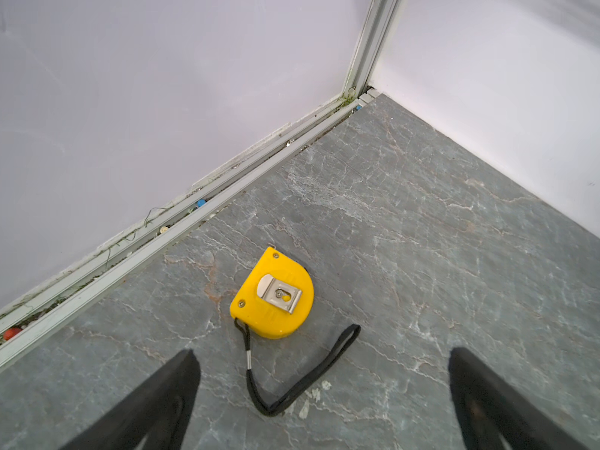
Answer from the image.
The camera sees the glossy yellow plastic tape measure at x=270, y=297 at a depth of 0.19 m.
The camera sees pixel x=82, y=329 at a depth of 0.18 m.
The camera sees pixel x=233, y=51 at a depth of 0.25 m.
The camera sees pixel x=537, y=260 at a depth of 0.30 m.
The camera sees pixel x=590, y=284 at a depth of 0.30 m.
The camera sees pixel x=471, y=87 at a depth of 0.38 m.
